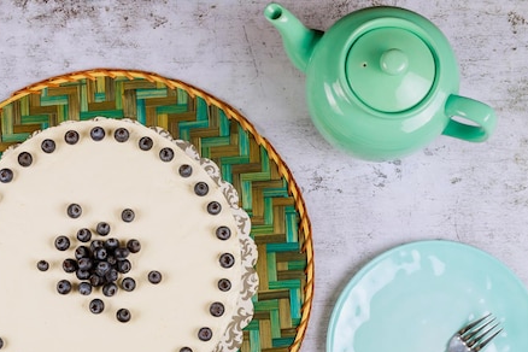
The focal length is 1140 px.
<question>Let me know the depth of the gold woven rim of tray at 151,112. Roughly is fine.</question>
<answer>1.07 m.</answer>
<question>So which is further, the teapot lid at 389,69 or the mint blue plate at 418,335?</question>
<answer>The mint blue plate.</answer>
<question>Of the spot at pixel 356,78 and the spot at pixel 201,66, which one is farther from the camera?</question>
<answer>The spot at pixel 201,66.</answer>
